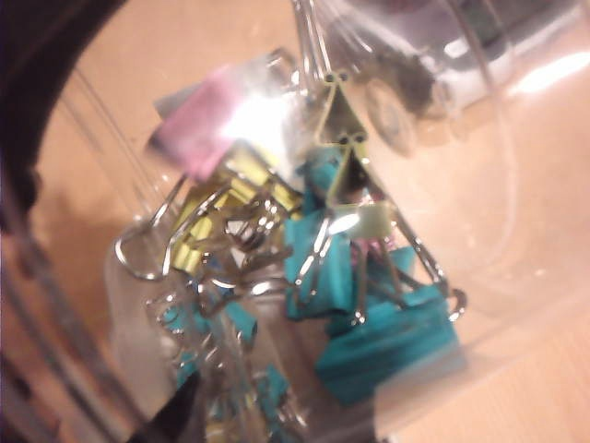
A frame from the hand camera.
depth from camera for pixel <471, 411>
Give it in inches.
Answer: 8.4
Estimate the camera's range to pixel <183, 426>. Give it in inches.
Answer: 3.2
Checking: how far is pixel <430, 405> from my camera right now? Give it in inches.
Answer: 8.4
Can you tell how far pixel <520, 421> is from the camera? Give it in inches.
Answer: 8.3
